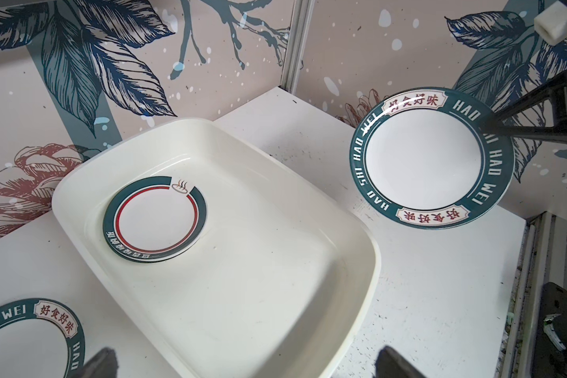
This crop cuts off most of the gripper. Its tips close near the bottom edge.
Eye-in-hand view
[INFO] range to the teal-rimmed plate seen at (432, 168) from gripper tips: 371mm
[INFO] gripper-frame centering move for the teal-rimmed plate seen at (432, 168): 252mm right, 28mm down
